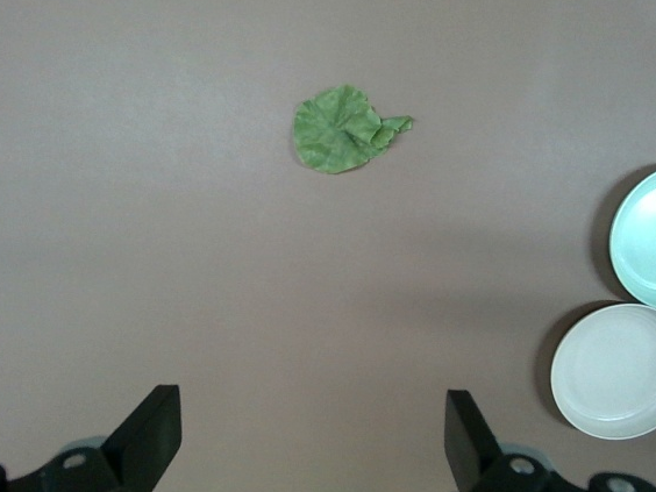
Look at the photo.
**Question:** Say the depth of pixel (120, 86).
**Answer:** 58.1 cm

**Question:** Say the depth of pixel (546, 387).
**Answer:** 63.4 cm

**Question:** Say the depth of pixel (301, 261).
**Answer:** 61.2 cm

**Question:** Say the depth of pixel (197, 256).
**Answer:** 61.4 cm

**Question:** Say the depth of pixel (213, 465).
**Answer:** 66.3 cm

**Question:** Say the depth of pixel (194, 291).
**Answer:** 62.2 cm

